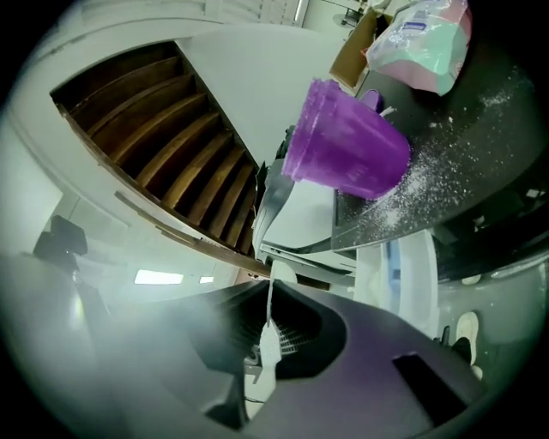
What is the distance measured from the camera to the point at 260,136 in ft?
4.661

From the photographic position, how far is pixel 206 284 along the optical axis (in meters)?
3.226

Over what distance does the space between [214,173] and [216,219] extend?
50.6cm

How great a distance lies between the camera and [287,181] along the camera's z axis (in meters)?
0.550

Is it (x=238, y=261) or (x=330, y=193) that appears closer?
(x=330, y=193)

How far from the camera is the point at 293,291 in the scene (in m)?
0.083

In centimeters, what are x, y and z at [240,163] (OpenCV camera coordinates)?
(-45.2, -71.2, 161.6)

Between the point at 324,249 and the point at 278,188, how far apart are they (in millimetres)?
349

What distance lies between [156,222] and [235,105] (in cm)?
148.6

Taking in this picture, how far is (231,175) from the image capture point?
1.464m

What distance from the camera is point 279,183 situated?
0.553 metres

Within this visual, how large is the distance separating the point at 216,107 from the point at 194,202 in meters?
1.094

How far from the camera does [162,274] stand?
57.81 inches

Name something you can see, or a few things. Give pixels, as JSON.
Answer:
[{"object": "dark countertop", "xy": [480, 146]}]

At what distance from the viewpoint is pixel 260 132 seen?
1376 mm

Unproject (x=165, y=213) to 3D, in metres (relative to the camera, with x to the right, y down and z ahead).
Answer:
(-0.874, -0.032, 0.853)

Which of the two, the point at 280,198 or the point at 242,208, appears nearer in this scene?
the point at 280,198

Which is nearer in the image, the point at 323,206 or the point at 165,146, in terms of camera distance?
the point at 323,206
